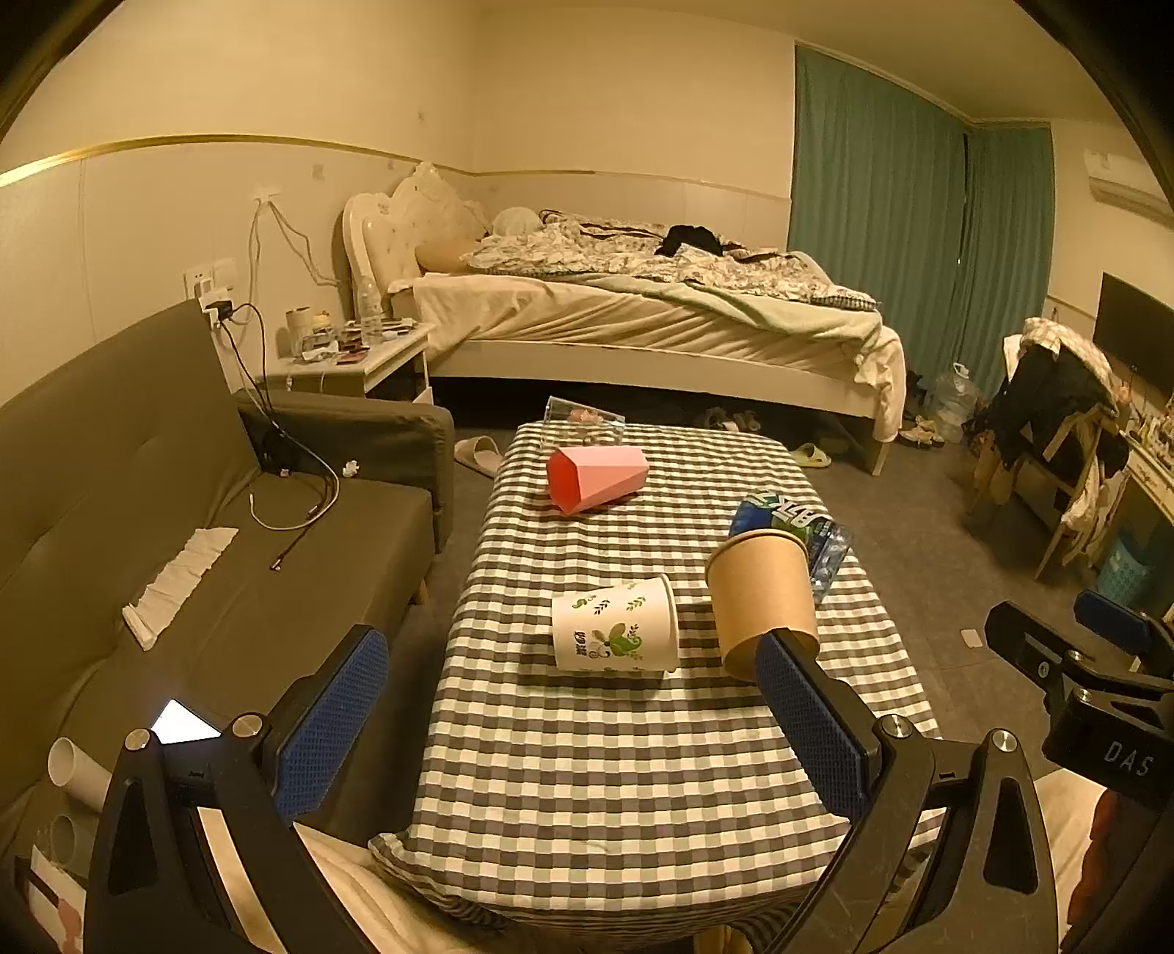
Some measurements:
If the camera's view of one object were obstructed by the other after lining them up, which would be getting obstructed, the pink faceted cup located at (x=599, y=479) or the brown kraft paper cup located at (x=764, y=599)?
The pink faceted cup.
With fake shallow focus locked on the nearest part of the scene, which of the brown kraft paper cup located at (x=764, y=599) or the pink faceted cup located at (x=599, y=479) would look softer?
The pink faceted cup.
